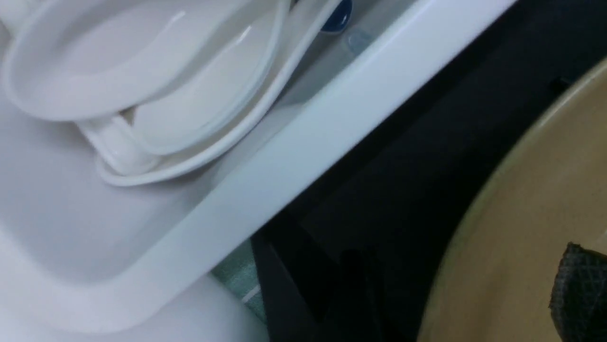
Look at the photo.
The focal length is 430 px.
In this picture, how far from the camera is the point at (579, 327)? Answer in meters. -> 0.096 m
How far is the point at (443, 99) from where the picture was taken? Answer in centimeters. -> 17.8 cm
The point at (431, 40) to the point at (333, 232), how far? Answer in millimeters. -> 121 mm
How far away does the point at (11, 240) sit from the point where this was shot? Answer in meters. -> 0.119 m
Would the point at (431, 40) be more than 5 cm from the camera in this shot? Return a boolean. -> True
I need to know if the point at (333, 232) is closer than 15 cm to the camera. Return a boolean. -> False
